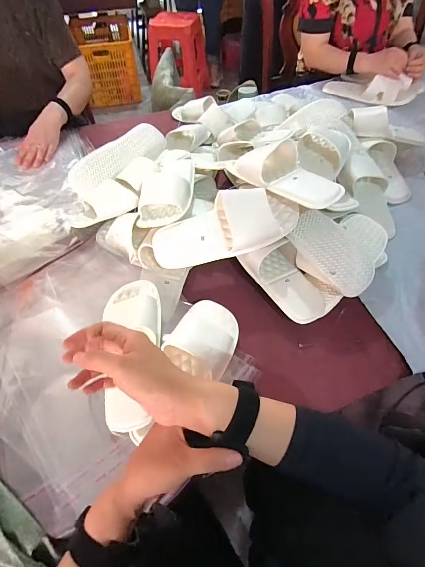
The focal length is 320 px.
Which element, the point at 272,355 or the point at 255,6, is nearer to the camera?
the point at 272,355

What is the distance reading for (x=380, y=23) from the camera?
982mm

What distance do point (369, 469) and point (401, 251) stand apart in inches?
18.89

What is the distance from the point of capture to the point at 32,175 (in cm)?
80.7

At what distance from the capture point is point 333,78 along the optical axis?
1.008m

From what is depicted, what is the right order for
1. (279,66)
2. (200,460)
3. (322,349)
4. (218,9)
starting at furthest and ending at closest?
(218,9)
(279,66)
(322,349)
(200,460)

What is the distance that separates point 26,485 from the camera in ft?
1.400

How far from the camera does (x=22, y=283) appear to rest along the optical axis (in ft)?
2.026

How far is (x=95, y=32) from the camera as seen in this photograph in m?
2.200

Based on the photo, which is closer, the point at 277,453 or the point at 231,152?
the point at 277,453

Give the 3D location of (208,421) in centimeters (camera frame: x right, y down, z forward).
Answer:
(-0.3, 12.2, 28.0)

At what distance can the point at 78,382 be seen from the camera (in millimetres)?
320

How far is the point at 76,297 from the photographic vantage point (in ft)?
1.931

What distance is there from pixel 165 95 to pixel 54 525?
1162mm

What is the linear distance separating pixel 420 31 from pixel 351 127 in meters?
1.100

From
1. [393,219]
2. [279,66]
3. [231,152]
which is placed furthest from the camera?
[279,66]

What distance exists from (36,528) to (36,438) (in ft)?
0.356

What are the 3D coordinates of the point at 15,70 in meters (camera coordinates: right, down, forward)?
(-0.541, -0.583, 0.866)

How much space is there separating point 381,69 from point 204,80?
1.448 m

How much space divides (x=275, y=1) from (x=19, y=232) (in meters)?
1.277

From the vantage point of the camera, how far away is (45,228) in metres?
0.700

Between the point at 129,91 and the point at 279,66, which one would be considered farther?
the point at 129,91

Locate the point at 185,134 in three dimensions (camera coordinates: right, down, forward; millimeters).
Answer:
(-73, -404, 857)
